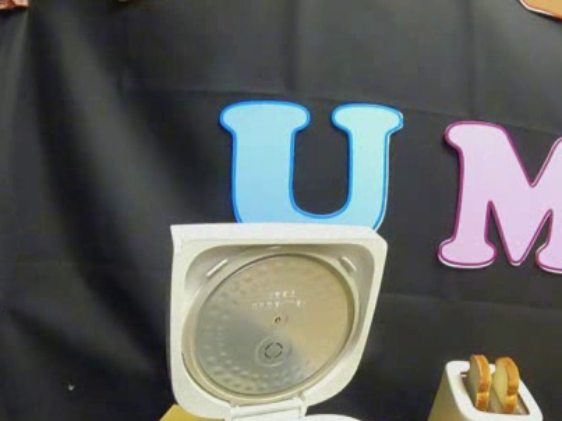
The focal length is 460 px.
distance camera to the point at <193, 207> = 80.4 centimetres
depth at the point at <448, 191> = 77.3 centimetres
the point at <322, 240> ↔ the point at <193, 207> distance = 42.8 centimetres
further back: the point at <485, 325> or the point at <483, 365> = the point at <485, 325>
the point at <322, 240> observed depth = 42.8 centimetres
